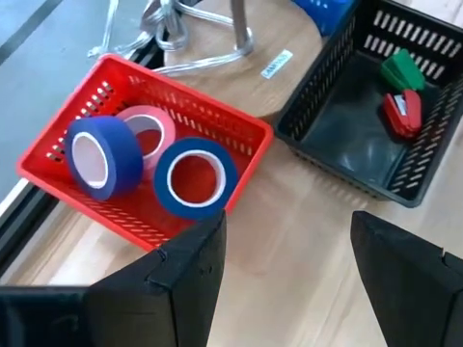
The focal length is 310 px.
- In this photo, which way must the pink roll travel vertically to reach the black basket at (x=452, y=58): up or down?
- up
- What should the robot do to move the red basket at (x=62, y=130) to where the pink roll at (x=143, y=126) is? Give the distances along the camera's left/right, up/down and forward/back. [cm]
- right: 4.9 cm, up: 0.8 cm and forward: 3.4 cm
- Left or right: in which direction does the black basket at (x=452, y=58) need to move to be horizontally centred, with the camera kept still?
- left
